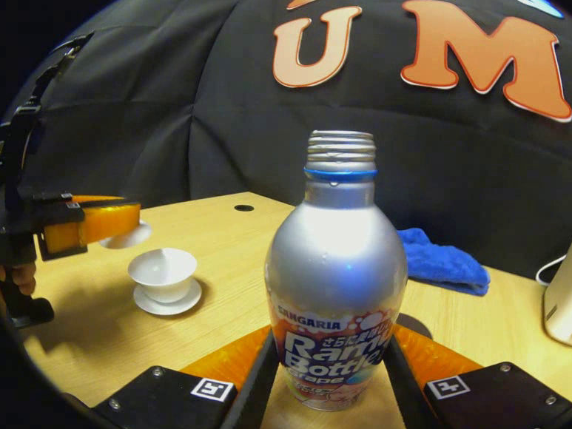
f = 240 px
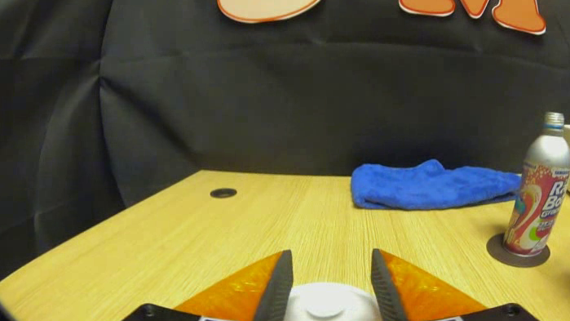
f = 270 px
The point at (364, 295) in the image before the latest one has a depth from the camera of 74 millimetres.
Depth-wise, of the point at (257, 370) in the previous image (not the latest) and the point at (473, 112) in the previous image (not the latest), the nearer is the point at (257, 370) in the previous image (not the latest).
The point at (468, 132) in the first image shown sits 299 millimetres from the camera.
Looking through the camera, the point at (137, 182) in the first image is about 792 millimetres away.
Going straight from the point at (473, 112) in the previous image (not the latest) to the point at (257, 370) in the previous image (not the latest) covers 479 millimetres.
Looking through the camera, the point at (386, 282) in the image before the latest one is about 77 millimetres away.
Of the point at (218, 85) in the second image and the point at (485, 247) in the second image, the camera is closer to the point at (485, 247) in the second image.
